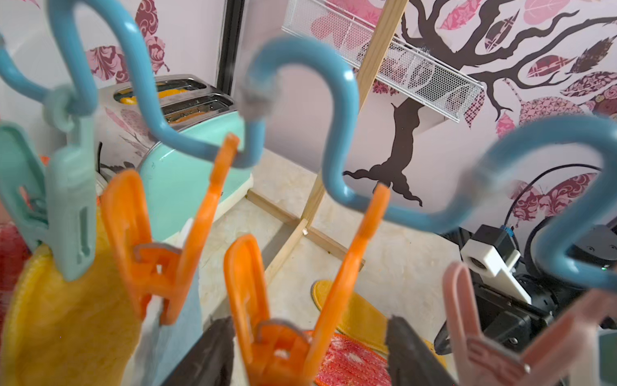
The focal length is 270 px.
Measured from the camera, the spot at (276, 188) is 26.0in away.
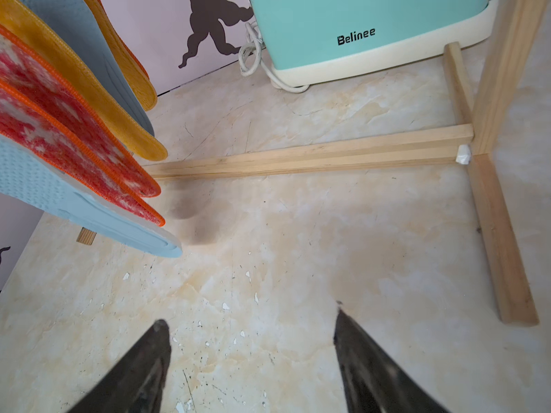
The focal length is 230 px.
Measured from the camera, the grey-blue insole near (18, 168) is 5.8in away.
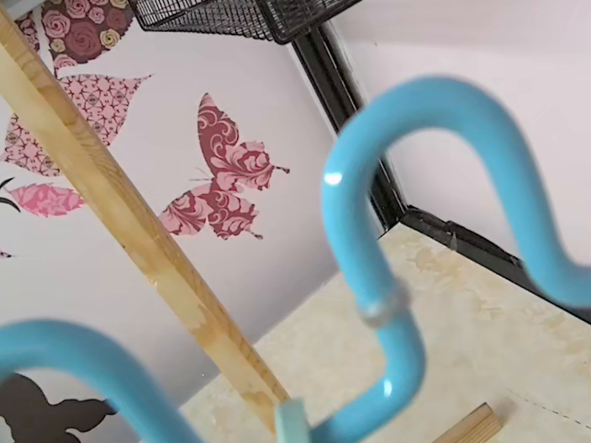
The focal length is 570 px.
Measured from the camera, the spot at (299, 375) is 25.1in away.
